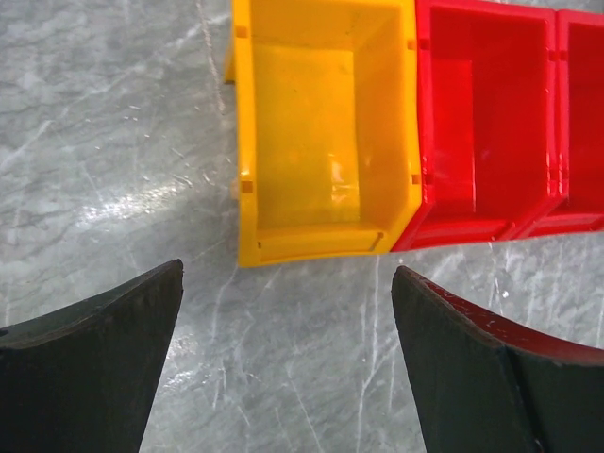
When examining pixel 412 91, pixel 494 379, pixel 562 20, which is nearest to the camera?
pixel 494 379

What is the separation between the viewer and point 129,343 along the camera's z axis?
0.104m

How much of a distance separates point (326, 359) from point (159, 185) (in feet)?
0.658

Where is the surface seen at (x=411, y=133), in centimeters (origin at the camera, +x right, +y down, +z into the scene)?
(7.4, -6.4, 24.6)

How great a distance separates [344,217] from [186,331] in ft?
0.522

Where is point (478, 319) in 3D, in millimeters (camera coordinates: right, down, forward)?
(44, 22, 90)

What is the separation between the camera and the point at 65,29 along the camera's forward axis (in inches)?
10.00

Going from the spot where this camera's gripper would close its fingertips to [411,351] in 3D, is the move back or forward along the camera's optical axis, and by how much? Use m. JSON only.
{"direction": "back", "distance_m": 0.027}

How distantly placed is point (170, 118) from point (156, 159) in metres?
0.033

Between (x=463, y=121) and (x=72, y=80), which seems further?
(x=463, y=121)

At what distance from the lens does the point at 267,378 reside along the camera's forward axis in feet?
1.014

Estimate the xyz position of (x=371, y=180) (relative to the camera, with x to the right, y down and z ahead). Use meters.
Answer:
(0.057, -0.039, 0.297)

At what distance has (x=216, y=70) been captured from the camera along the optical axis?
0.283m

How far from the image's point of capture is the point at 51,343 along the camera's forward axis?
0.072 metres

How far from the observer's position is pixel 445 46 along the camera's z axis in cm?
30.8

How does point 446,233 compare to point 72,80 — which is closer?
point 72,80

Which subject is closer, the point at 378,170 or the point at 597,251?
the point at 378,170

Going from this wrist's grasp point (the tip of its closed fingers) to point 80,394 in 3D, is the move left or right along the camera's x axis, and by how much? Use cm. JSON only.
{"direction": "left", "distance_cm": 4.3}

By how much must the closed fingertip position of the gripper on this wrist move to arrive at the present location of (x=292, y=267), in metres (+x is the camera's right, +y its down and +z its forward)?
(-0.001, 0.015, 0.160)

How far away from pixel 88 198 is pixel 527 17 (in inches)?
13.57

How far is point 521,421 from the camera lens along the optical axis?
0.208 ft

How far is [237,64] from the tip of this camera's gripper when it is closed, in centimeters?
13.2

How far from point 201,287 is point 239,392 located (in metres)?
0.094

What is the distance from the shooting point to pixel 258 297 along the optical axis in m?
0.303

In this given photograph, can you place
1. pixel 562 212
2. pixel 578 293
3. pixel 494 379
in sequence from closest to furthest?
1. pixel 494 379
2. pixel 562 212
3. pixel 578 293

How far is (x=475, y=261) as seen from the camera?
361 mm

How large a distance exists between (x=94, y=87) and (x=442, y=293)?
0.270m
